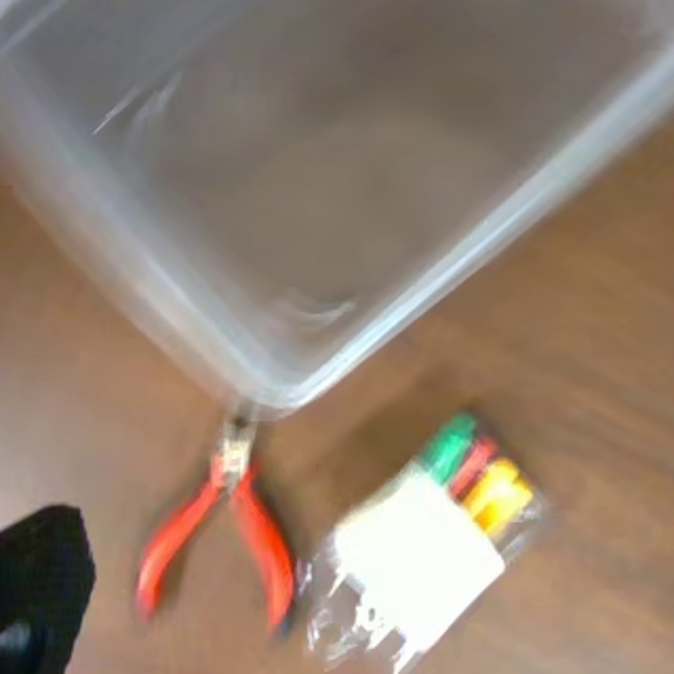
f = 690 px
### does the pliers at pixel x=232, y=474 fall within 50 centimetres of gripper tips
Yes.

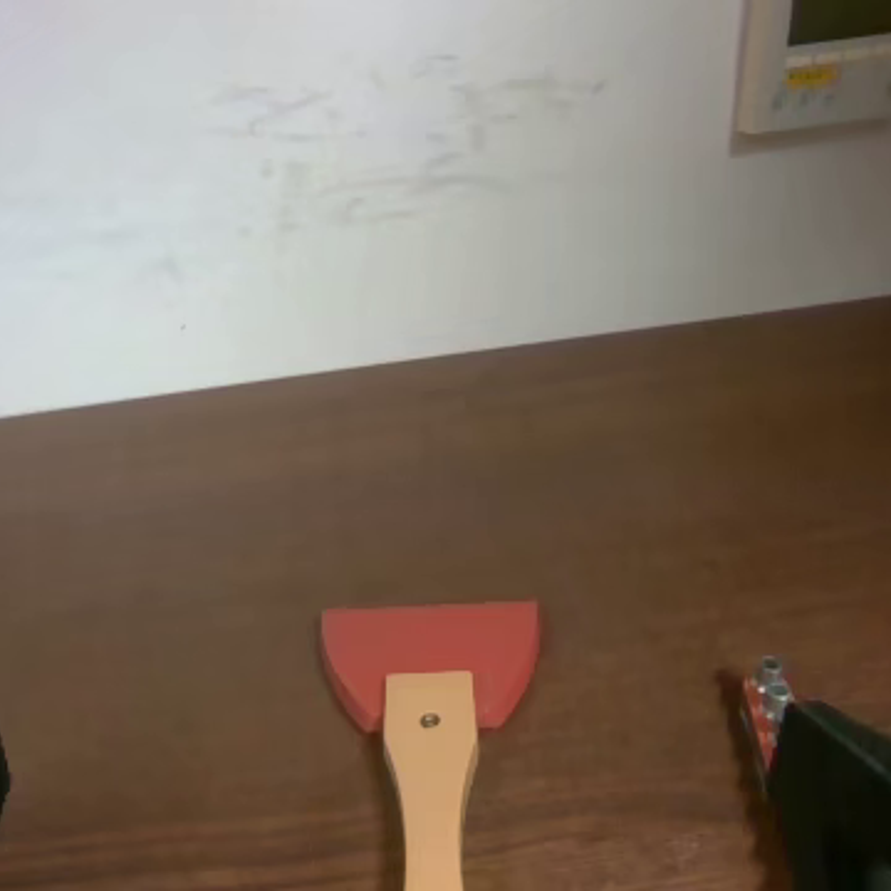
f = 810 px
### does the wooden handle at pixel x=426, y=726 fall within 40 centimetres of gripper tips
Yes.

